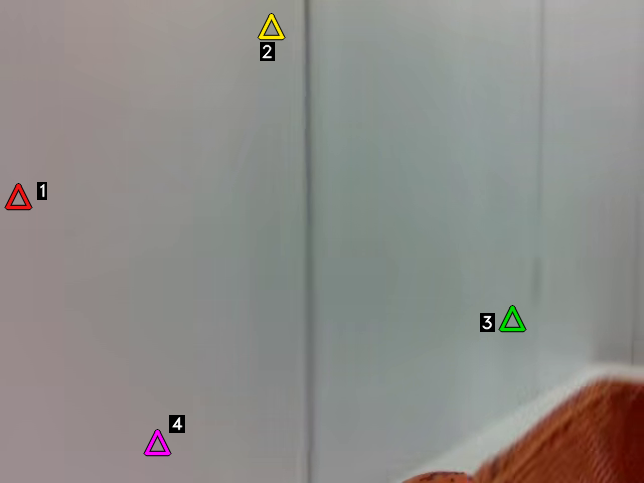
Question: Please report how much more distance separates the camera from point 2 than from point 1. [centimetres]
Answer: ~10.5 cm

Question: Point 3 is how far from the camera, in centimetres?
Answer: ~65.8 cm

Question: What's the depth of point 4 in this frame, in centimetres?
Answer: ~35.1 cm

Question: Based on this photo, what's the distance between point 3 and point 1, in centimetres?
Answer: ~52.0 cm

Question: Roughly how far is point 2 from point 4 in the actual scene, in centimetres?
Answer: ~26.0 cm

